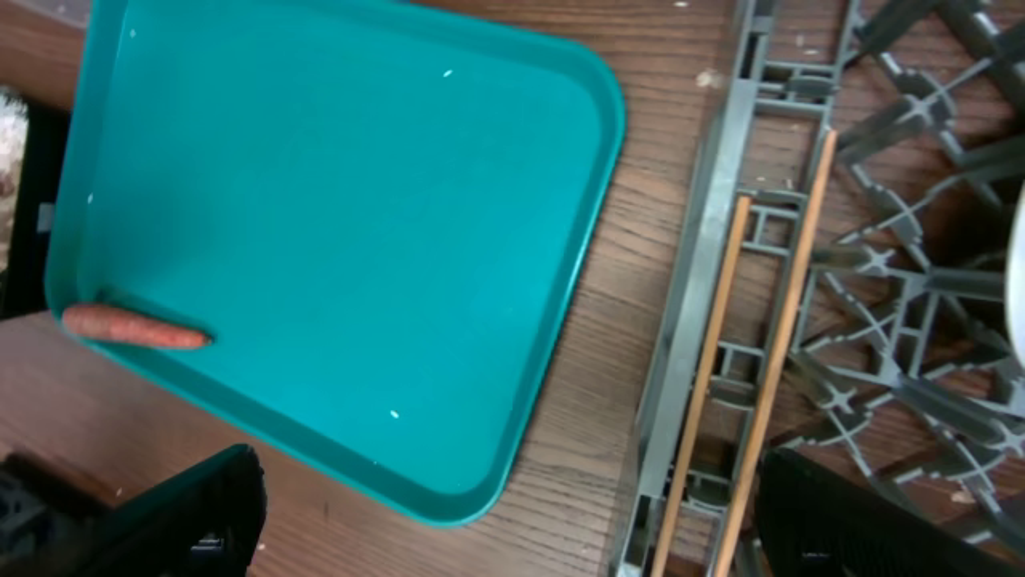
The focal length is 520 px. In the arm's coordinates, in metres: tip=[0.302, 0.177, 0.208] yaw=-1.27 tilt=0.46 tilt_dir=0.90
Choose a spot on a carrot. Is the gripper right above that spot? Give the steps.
Carrot: at (93, 321)
Going straight down, the gripper lands at: (611, 329)
Error right in the image ~ -0.384 m
Error up in the image ~ -0.006 m
Image right, in the arm's axes = (cos(yaw), sin(yaw)) = (cos(-1.27), sin(-1.27)) = (0.296, -0.955)
Image up, in the arm's axes = (-sin(yaw), cos(yaw)) = (0.955, 0.296)
Move = error right * image right + error up * image up = -0.384 * (0.296, -0.955) + (-0.006) * (0.955, 0.296) = (-0.119, 0.365) m
Target = tip + move = (0.302, 0.177) + (-0.119, 0.365) = (0.183, 0.542) m
Distance to move = sqrt((-0.119)**2 + 0.365**2) = 0.384 m
Lined up (within 0.02 m)? 0.384 >= 0.02, so no
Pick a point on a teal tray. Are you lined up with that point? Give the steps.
Teal tray: at (340, 161)
Going straight down, the gripper lands at: (611, 329)
Error right in the image ~ -0.181 m
Error up in the image ~ 0.106 m
Image right, in the arm's axes = (cos(yaw), sin(yaw)) = (cos(-1.27), sin(-1.27)) = (0.296, -0.955)
Image up, in the arm's axes = (-sin(yaw), cos(yaw)) = (0.955, 0.296)
Move = error right * image right + error up * image up = -0.181 * (0.296, -0.955) + 0.106 * (0.955, 0.296) = (0.048, 0.204) m
Target = tip + move = (0.302, 0.177) + (0.048, 0.204) = (0.350, 0.381) m
Distance to move = sqrt(0.048**2 + 0.204**2) = 0.210 m
Lined up (within 0.02 m)? 0.210 >= 0.02, so no
